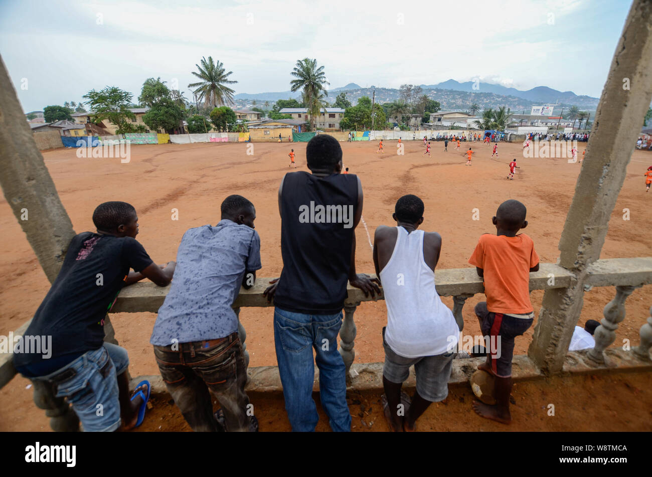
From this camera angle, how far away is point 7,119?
172cm

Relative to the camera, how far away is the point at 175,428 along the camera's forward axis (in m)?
2.28

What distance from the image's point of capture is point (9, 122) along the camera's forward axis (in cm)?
173

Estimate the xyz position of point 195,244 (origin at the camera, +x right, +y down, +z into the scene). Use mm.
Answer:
(-866, 40, 1926)

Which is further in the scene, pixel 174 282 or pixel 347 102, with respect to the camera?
pixel 347 102

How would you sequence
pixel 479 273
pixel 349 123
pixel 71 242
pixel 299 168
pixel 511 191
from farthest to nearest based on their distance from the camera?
pixel 349 123, pixel 299 168, pixel 511 191, pixel 479 273, pixel 71 242

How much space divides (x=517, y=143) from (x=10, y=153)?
50454 mm

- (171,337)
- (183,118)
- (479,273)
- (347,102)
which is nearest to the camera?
(171,337)

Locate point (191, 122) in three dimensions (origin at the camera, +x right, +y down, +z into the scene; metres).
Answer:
(-20.05, -17.32, 43.25)

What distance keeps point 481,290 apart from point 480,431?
1066 mm

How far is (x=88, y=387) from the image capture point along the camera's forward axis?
1.76 m

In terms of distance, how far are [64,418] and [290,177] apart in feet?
7.18

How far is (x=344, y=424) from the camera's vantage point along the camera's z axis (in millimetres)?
2043

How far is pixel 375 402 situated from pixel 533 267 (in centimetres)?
169

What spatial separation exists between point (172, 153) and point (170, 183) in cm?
1651

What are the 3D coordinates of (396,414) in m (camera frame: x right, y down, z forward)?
(0.53, 1.31, 2.17)

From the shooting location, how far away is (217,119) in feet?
145

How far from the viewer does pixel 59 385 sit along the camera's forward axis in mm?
1698

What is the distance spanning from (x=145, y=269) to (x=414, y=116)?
82.0 m

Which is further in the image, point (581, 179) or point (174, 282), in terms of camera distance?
point (581, 179)

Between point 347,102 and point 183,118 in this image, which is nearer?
point 183,118

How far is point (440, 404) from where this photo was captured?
96.4 inches

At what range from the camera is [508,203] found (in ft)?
7.48
